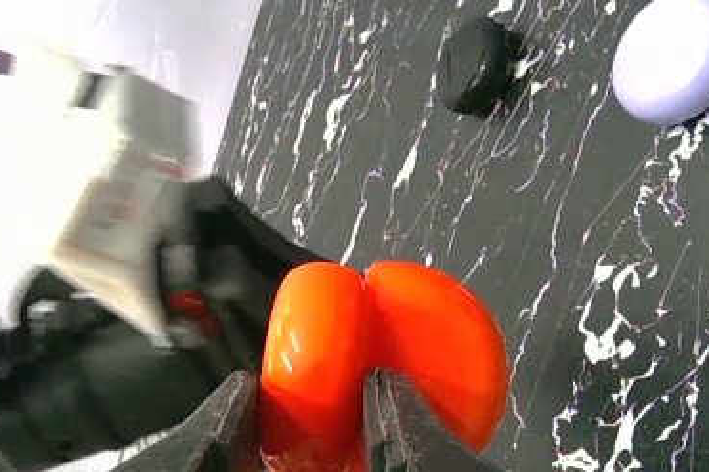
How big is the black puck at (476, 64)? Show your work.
Real size ≈ 4.9 cm
Edges: (462, 114), (490, 17)
Size in the image = sqrt((490 - 462)^2 + (114 - 17)^2) = 101 px
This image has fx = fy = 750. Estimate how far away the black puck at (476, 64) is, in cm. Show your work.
Distance from the camera = focal length * real size / size in the image = 750 * 4.9 / 101 = 36.4 cm
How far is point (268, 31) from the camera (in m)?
0.717
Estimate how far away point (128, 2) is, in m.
0.725
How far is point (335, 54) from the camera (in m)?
0.567
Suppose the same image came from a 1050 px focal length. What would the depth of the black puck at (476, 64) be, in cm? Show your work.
Distance from the camera = focal length * real size / size in the image = 1050 * 4.9 / 101 = 50.9 cm
